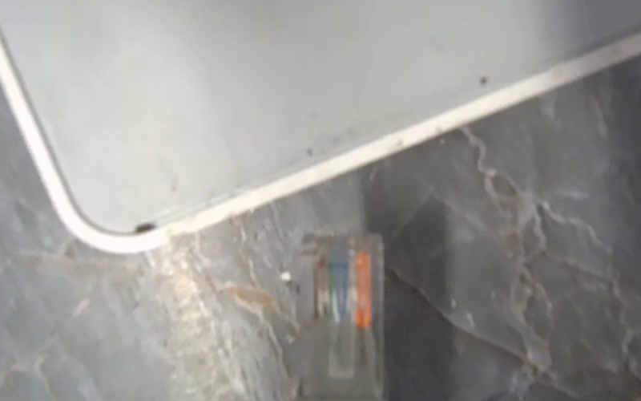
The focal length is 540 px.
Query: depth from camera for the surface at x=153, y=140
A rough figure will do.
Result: It's 10 cm away.
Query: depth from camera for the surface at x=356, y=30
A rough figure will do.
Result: It's 9 cm away.
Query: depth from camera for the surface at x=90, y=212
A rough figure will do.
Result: It's 10 cm away.
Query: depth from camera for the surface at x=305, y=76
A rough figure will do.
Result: It's 9 cm away.
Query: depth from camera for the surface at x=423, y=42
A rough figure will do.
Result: It's 9 cm away.
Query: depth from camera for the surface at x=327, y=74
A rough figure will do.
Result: It's 9 cm away.
